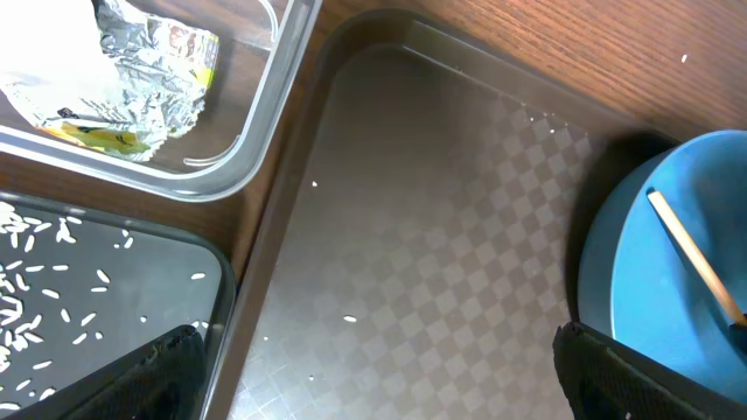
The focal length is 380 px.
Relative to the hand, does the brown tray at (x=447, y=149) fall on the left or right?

Right.

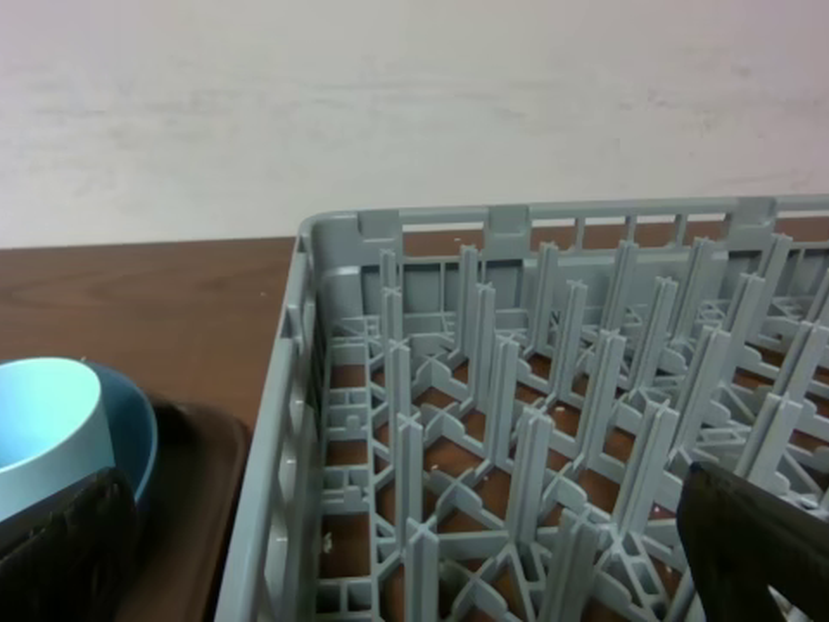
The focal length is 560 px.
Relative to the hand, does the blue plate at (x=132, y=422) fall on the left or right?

Left.

